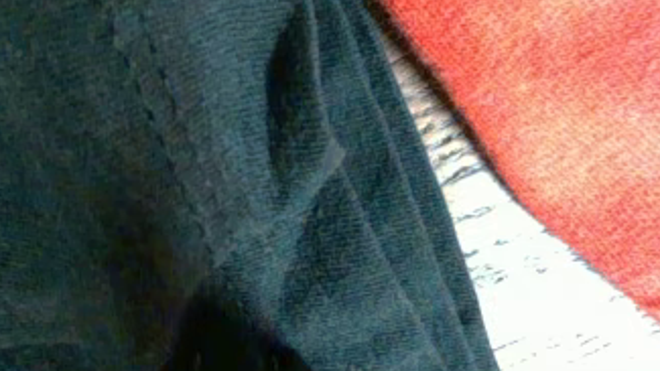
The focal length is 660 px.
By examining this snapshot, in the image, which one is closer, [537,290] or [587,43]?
[587,43]

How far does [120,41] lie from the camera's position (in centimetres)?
7.2

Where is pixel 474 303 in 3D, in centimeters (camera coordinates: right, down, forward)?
(2.0, 1.7, 10.1)

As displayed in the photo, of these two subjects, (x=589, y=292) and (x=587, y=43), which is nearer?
(x=587, y=43)

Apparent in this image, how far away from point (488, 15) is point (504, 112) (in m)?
0.013

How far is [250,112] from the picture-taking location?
0.080 metres

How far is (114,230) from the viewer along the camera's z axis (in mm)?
83

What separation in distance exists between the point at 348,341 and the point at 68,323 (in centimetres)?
3.9

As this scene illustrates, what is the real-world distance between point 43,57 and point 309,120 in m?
0.033

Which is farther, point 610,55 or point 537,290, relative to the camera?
point 537,290

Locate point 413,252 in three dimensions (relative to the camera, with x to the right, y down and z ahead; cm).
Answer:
(1.1, 0.9, 9.4)

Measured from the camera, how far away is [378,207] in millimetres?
91

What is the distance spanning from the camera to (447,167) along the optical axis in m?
0.095

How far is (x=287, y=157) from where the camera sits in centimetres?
8.3

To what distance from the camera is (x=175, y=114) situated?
0.076m

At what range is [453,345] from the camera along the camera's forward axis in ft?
0.330

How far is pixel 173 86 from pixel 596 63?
48 millimetres

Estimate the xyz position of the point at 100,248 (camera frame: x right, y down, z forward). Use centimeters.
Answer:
(-3.0, 0.8, 8.4)

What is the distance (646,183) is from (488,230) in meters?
0.021

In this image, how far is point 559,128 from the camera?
0.275 feet

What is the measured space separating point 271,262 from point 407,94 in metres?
0.029
